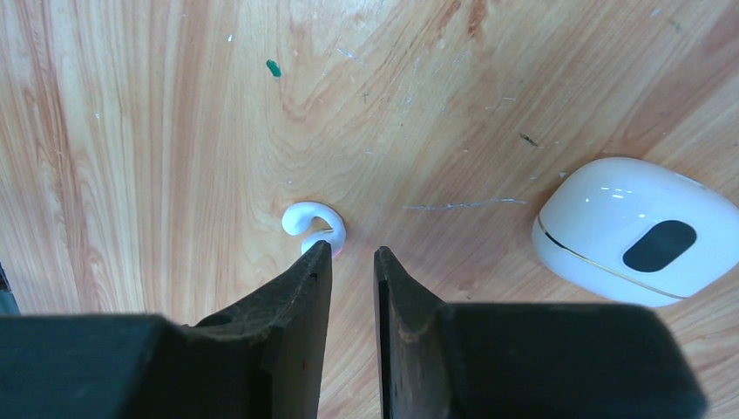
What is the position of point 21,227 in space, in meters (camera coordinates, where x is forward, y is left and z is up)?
(0.227, 0.211, -0.012)

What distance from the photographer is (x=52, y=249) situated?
233 millimetres

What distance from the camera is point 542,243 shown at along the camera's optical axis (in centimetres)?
12.1

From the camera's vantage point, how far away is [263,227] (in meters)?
0.174

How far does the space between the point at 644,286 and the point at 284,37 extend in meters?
0.137

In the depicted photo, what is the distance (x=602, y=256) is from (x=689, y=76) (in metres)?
0.054

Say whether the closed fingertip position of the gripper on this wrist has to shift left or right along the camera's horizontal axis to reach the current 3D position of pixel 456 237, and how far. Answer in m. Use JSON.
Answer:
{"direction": "right", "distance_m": 0.042}

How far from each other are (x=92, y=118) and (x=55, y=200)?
74mm

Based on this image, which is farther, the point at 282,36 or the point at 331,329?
the point at 331,329

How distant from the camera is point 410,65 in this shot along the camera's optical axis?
116 mm

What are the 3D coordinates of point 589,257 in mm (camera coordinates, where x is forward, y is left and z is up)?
(113, -68, -15)

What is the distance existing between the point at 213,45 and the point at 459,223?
10.9 cm

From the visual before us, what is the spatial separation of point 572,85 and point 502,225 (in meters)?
0.055

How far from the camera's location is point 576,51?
102 millimetres

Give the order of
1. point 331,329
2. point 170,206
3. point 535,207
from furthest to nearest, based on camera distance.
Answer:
point 331,329, point 170,206, point 535,207

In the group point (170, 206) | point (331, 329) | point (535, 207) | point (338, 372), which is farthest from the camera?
point (338, 372)

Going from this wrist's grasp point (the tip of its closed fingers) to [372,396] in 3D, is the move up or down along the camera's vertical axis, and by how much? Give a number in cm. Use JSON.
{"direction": "down", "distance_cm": 10.6}

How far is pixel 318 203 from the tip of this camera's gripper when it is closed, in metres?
0.025

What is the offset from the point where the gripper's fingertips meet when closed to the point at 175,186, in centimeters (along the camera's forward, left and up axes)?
(2.3, 8.2, 2.8)

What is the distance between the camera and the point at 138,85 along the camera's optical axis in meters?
0.144

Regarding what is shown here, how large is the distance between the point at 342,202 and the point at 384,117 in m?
0.042

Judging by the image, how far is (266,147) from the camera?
147mm

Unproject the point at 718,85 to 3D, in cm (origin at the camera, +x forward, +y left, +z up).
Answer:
(9.9, -9.4, 3.3)

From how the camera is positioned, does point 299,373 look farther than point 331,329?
No

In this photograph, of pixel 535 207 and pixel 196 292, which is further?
pixel 196 292

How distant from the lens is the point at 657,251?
0.106 meters

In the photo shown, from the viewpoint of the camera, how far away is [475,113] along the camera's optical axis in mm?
120
